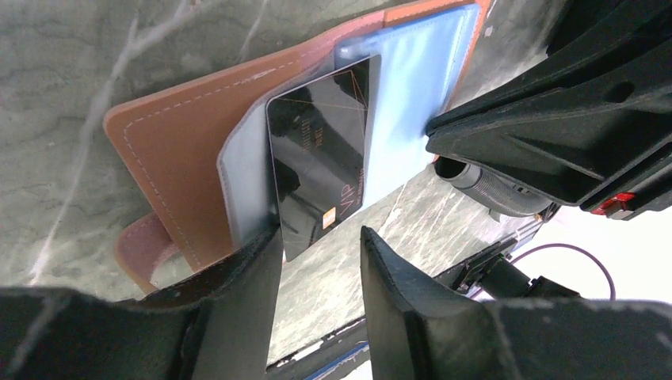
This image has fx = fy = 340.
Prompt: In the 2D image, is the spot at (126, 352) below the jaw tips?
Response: Yes.

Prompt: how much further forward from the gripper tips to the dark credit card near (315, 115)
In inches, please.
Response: 0.8 inches in the pointing direction.

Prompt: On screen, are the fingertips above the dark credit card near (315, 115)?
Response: No.

